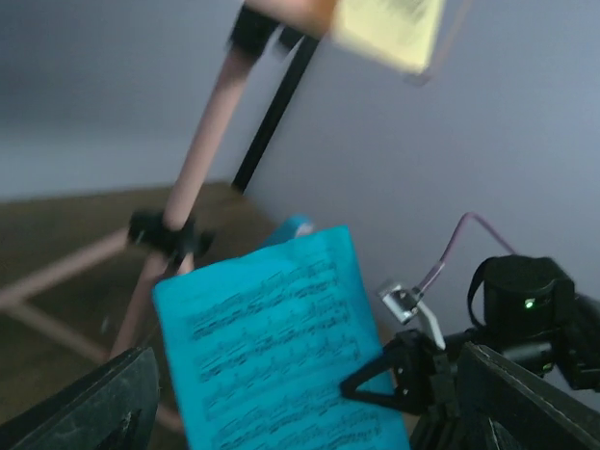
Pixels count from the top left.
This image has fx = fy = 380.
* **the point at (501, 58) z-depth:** 69.5 centimetres
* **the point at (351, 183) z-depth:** 89.5 centimetres
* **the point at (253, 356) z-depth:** 35.8 centimetres
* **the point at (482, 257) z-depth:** 75.7 centimetres
